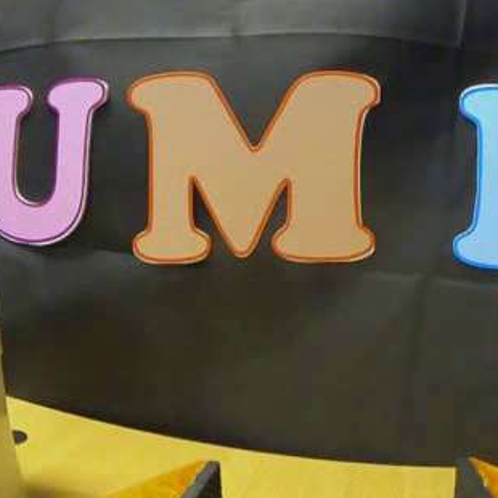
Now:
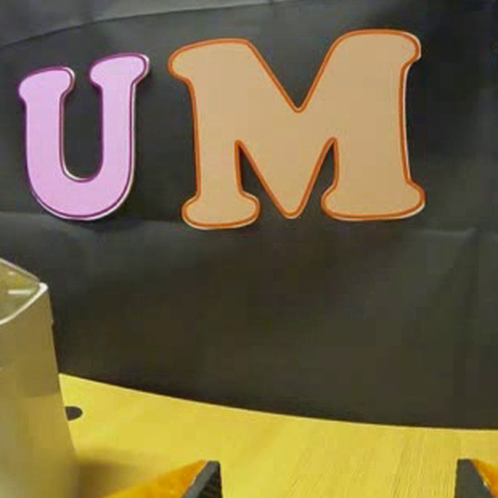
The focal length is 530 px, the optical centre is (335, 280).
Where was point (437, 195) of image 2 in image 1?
[388, 239]
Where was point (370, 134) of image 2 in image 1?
[324, 176]
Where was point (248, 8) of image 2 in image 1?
[211, 40]
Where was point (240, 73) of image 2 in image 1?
[198, 107]
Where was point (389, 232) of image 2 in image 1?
[338, 273]
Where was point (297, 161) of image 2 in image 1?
[250, 200]
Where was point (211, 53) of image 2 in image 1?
[170, 85]
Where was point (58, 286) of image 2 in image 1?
[8, 313]
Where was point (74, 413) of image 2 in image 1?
[21, 437]
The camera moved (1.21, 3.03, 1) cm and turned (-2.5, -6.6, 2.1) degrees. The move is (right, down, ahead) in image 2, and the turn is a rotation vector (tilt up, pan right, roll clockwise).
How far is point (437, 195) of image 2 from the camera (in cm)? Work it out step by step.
Match in image 1: (388, 239)
Lens distortion: too large to triangulate
Depth ≈ 69.2 cm
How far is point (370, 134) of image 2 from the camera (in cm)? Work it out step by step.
Match in image 1: (324, 176)
Lens distortion: too large to triangulate
Depth ≈ 68.6 cm
